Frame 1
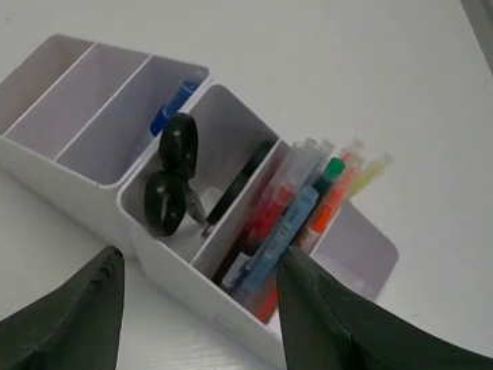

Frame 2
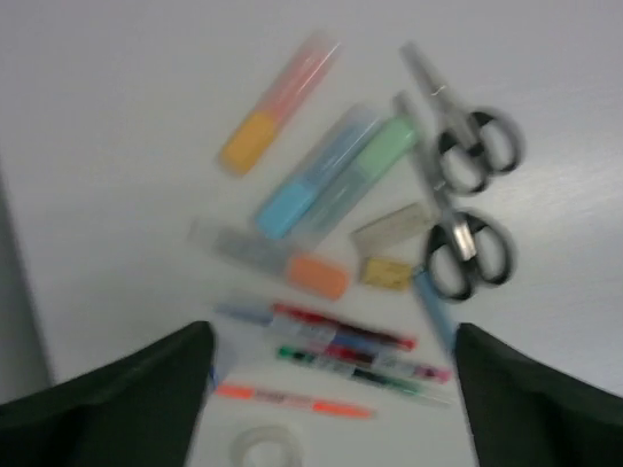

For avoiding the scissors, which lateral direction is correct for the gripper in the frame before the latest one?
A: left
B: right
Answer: B
